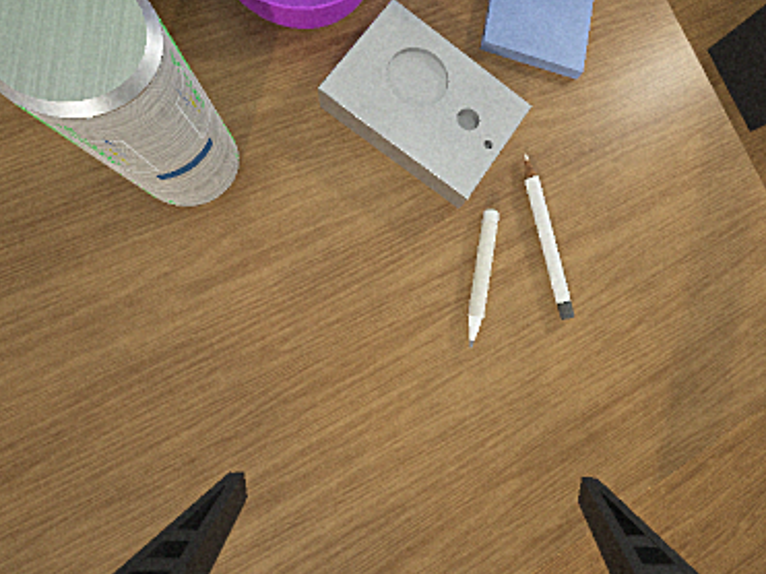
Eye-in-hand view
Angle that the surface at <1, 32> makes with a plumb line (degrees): 90
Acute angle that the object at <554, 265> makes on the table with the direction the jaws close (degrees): 75
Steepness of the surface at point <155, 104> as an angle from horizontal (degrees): 90
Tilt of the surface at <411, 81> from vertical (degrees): 90
